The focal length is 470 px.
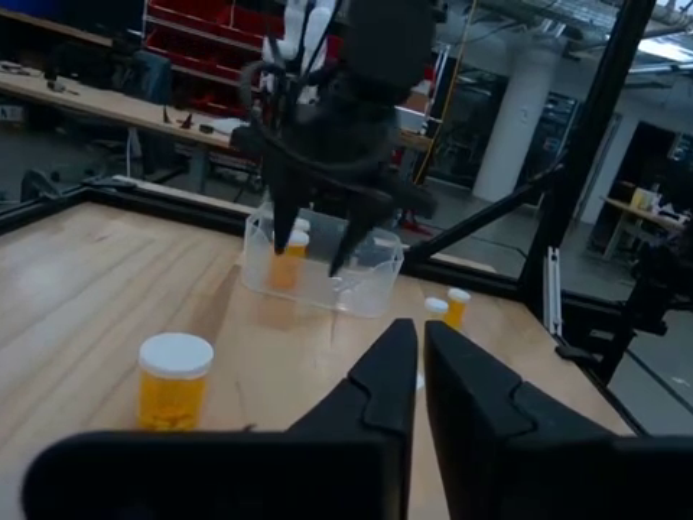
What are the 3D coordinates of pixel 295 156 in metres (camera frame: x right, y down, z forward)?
(-0.038, -0.078, 0.358)

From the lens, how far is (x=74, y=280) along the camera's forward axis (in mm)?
486

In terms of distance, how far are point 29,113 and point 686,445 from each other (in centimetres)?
460.1

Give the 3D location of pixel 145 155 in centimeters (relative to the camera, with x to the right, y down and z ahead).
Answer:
(-144.6, -75.4, 349.1)

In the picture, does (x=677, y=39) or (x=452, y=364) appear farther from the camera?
(x=677, y=39)

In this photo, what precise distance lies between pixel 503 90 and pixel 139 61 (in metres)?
3.641

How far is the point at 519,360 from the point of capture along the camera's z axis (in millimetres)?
573

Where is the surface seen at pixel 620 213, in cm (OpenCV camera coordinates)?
(283.2, -48.5, 462.2)

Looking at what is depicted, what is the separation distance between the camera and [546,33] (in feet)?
15.838

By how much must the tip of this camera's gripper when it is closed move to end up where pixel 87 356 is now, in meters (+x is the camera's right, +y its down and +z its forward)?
(-0.219, 0.054, 0.268)

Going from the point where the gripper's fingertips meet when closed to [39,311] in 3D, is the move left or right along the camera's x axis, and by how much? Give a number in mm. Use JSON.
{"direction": "left", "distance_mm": 281}

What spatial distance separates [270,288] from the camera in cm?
57.3

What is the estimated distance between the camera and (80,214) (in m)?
0.666

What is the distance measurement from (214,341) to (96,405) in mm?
125

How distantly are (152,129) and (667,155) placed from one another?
16.480 ft

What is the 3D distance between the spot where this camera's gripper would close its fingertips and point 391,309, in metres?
0.523

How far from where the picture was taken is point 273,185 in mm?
394

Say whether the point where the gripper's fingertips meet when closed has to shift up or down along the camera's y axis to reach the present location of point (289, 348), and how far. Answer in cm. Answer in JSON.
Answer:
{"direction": "down", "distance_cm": 6.7}

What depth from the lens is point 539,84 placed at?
16.107 feet

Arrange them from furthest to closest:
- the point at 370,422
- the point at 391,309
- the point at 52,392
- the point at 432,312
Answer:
the point at 391,309 → the point at 432,312 → the point at 52,392 → the point at 370,422

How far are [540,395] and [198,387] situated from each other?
0.275 metres

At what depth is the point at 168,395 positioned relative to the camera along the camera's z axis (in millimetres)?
298

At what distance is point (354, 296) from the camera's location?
1.877 feet

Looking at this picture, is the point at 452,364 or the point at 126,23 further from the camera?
the point at 126,23

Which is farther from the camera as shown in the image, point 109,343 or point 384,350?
point 109,343

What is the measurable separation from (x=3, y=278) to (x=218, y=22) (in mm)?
3499

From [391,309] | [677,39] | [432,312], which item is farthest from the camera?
[677,39]
